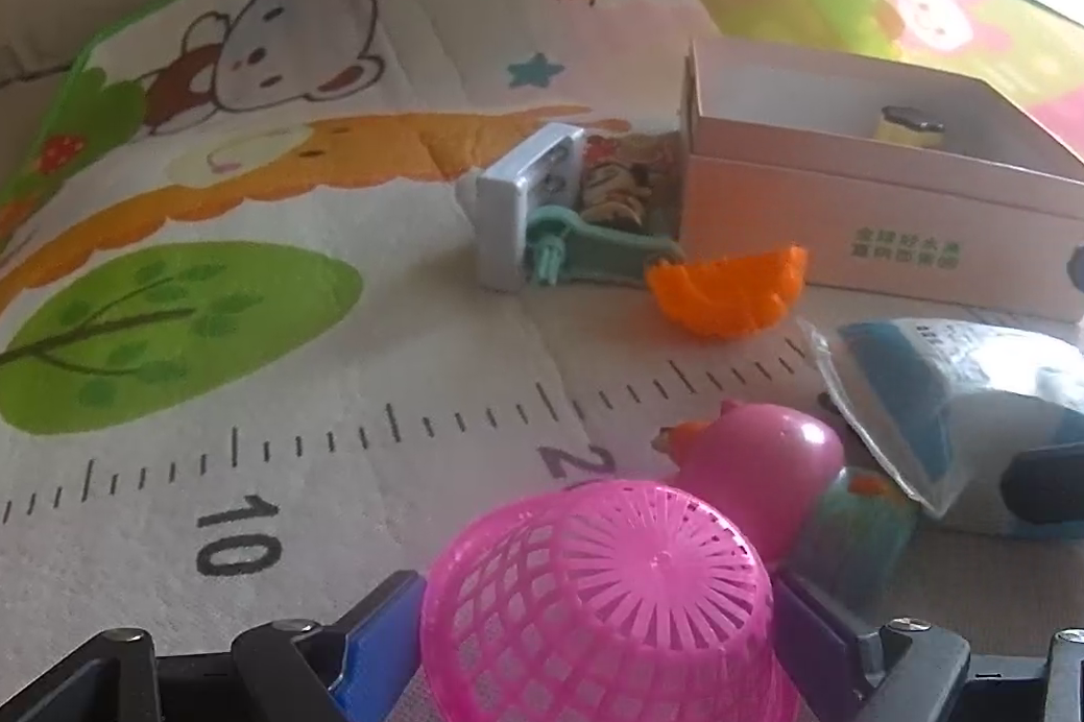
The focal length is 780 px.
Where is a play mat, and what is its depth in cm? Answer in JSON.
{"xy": [199, 357], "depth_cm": 26.3}
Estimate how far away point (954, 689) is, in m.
0.08
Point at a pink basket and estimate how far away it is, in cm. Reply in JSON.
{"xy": [606, 644], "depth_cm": 12.2}
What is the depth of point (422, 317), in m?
0.29
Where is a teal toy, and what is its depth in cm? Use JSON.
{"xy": [857, 534], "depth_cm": 17.7}
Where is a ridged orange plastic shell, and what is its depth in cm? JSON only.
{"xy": [726, 294], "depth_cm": 27.5}
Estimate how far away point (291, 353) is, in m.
0.27
